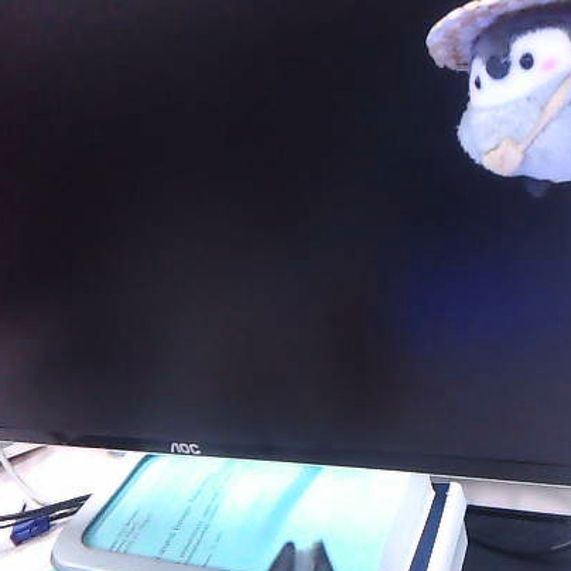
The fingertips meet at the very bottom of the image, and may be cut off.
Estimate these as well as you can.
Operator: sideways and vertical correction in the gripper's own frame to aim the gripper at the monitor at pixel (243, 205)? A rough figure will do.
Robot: left: 52 millimeters, down: 38 millimeters
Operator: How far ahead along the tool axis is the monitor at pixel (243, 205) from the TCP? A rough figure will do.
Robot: approx. 221 millimeters
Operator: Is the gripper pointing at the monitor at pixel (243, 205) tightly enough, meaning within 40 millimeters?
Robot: nope
